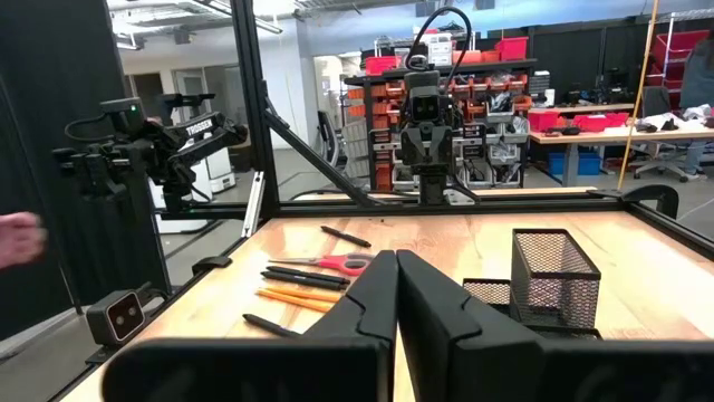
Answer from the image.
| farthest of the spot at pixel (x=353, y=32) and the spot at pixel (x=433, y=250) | the spot at pixel (x=353, y=32) |
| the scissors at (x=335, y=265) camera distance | 55 centimeters |
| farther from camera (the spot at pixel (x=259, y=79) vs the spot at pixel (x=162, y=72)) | the spot at pixel (x=162, y=72) |
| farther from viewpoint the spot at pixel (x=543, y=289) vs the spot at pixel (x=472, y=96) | the spot at pixel (x=472, y=96) |
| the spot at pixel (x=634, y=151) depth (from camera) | 372 centimeters |
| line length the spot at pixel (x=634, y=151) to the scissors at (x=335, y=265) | 435 centimeters |
